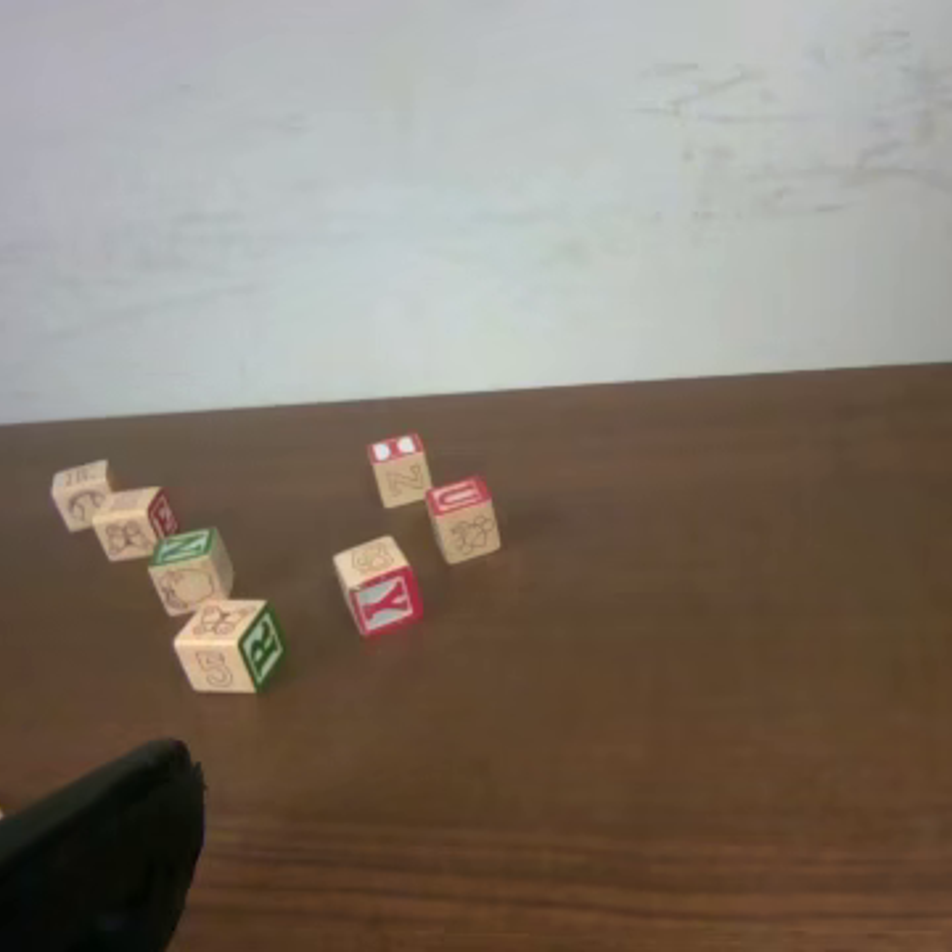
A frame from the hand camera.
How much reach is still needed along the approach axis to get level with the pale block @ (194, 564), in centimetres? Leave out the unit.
29.3

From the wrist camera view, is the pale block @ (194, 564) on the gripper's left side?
yes

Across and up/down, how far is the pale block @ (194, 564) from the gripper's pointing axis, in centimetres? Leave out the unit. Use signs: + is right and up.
-20.6, -14.6

